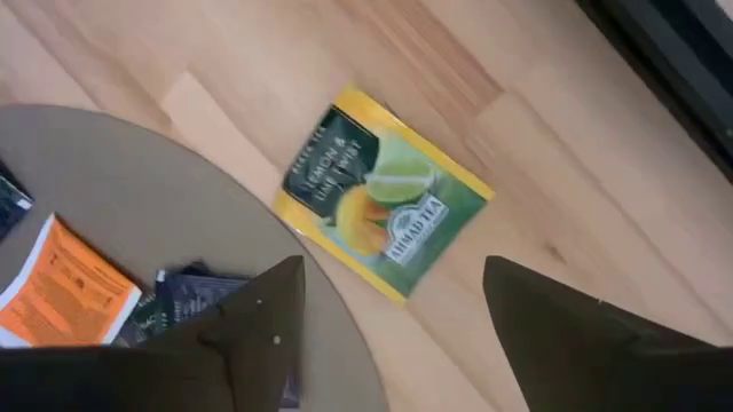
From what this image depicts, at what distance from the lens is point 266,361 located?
0.074 m

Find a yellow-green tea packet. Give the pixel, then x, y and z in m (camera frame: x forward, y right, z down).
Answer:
(384, 214), at (0.159, 0.009, 0.003)

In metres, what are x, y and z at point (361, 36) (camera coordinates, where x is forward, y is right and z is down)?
(0.152, -0.001, -0.071)

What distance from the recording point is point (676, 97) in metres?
0.133

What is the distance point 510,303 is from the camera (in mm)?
91

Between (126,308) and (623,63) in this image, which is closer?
(623,63)

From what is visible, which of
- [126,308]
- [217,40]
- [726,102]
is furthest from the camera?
[126,308]

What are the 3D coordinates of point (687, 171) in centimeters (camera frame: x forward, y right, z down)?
(14.0, 12.4, -1.4)

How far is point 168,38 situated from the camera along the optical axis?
167 mm

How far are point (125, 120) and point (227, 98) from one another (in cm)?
5.5

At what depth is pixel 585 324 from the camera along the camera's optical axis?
0.066 m

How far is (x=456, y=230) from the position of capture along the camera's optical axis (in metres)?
0.156

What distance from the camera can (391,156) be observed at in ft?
0.510

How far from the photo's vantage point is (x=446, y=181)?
0.504 ft

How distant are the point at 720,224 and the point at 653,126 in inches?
1.83

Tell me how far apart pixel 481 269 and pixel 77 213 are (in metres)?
0.204

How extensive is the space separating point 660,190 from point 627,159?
0.058ft

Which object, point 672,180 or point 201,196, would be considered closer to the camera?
point 672,180
